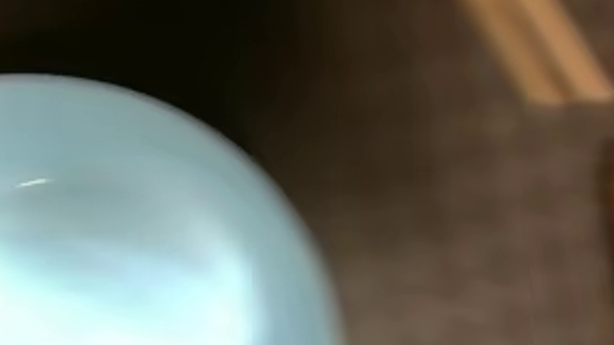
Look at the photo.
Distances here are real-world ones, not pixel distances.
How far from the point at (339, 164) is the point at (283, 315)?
~0.052 m
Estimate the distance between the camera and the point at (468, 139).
~0.206 m
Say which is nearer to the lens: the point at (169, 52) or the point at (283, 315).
The point at (283, 315)
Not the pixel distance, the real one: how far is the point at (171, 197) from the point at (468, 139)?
~0.087 m
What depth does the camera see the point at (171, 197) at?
~0.184 m
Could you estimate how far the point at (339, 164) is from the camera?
~0.199 m
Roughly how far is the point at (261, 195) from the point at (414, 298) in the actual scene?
~0.072 m
